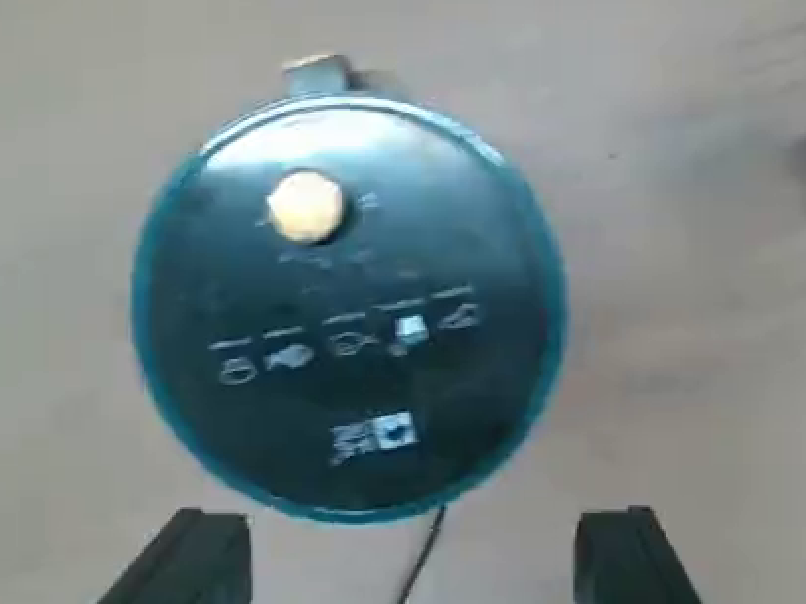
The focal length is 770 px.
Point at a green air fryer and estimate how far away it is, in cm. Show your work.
Position in the image: (344, 302)
Edge pixels: (186, 162), (512, 452)
Span in the image = √((512 - 186)² + (452 - 162)²) = 436 px
True span ≈ 20.9 cm
Distance = focal length · true span / span in the image = 770 · 20.9 / 436 = 36.9 cm
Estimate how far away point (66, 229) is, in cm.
62.4
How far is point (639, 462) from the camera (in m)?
0.637
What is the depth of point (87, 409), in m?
0.643
